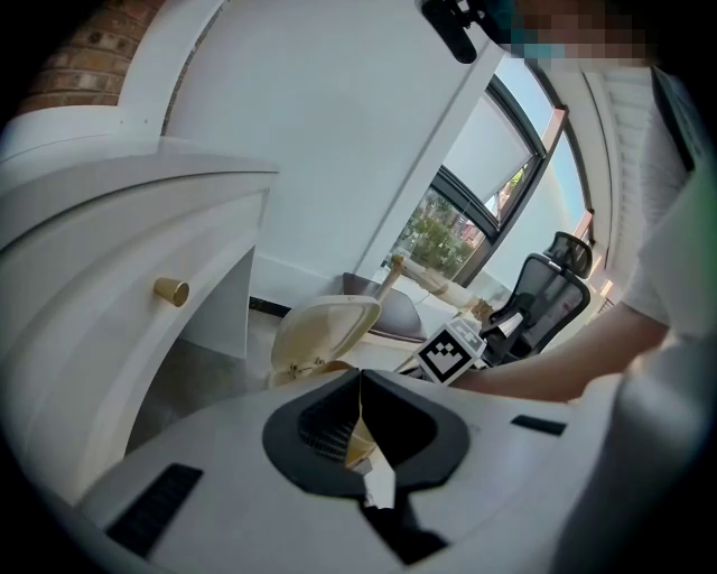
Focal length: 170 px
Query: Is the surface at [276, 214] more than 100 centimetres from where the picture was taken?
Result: Nope.
